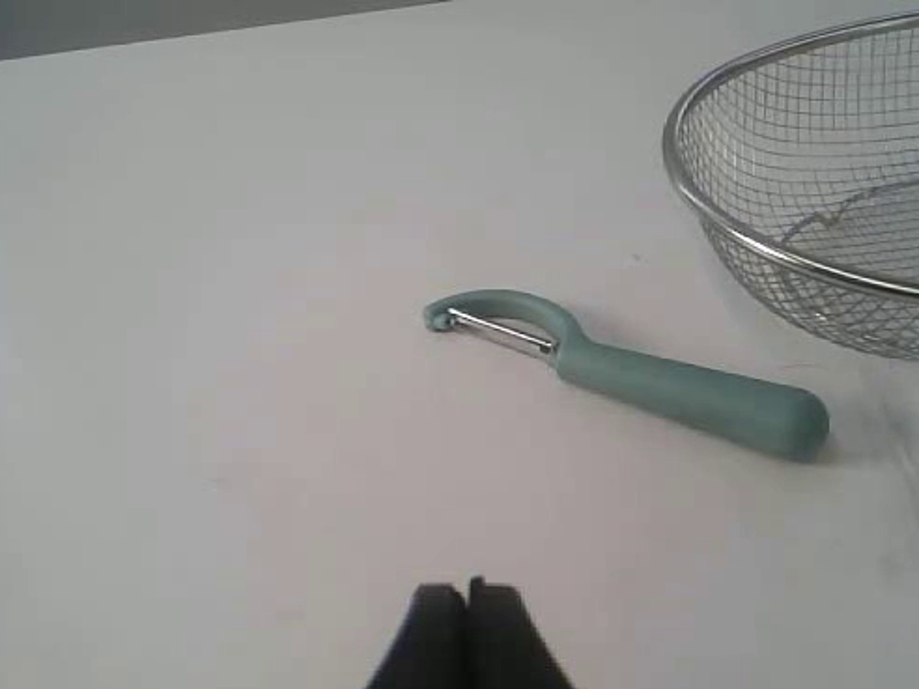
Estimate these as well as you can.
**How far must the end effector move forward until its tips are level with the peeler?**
20.6 cm.

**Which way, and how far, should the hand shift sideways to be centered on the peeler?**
Right: 6.9 cm.

